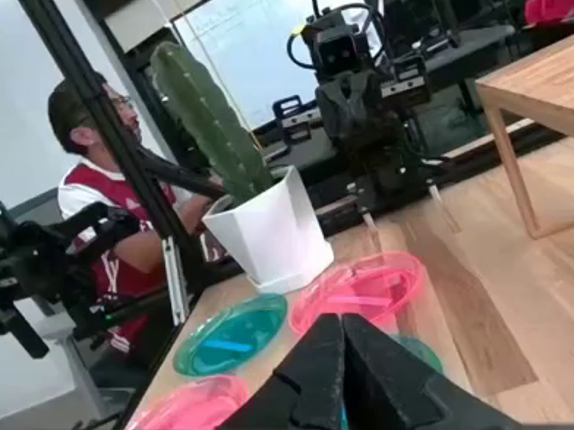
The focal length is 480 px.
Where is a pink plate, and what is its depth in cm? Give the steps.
Pixel: (368, 287)
Edge pixels: (291, 311), (420, 278)
Size in pixels = sqrt((420 - 291)**2 + (311 - 278)**2) = 133 px
Physical size ~ 16.2 cm
Distance from the camera = focal length * physical size / size in pixels = 480 * 16.2 / 133 = 58.5 cm
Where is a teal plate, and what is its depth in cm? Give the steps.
Pixel: (235, 335)
Edge pixels: (182, 373), (285, 298)
Size in pixels = sqrt((285 - 182)**2 + (373 - 298)**2) = 127 px
Physical size ~ 15.6 cm
Distance from the camera = focal length * physical size / size in pixels = 480 * 15.6 / 127 = 59.0 cm
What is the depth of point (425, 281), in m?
0.509
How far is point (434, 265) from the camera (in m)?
0.533
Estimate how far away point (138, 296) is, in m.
0.905
